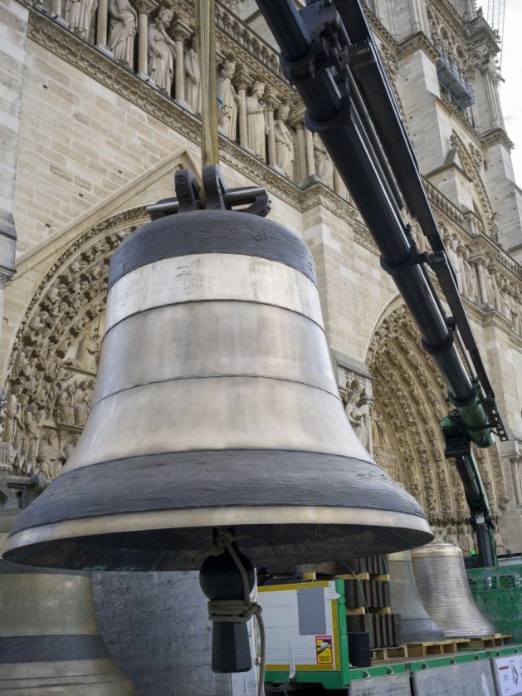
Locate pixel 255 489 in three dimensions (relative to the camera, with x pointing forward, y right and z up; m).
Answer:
(1.65, -0.01, -0.30)

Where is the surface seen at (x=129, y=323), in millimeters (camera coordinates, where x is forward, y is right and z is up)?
(2266, -380, 71)

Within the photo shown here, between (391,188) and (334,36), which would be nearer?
(334,36)

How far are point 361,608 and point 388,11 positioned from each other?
76.0ft

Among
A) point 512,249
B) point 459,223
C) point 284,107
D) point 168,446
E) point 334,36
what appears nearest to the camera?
point 168,446

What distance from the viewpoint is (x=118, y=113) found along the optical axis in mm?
11039

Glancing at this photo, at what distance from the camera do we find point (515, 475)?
786 inches

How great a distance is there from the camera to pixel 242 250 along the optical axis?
224 centimetres

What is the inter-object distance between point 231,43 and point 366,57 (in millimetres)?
10243

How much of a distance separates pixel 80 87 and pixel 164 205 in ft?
29.3

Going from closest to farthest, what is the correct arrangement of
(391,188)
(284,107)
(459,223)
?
(391,188), (284,107), (459,223)

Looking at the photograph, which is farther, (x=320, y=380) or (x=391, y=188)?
(x=391, y=188)

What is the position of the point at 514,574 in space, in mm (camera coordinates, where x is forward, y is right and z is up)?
(9985, 3237, -2891)

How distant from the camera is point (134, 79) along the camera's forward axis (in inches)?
444

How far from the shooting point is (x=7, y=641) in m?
3.10

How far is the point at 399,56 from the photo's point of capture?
2436 centimetres

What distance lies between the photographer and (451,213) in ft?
71.4

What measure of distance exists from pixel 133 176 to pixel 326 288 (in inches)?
176

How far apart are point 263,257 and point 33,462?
24.2 feet

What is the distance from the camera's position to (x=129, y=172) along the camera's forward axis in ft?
35.8

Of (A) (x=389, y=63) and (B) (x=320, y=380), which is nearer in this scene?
(B) (x=320, y=380)

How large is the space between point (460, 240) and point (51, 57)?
1461 centimetres

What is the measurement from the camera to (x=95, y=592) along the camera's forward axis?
13.9ft
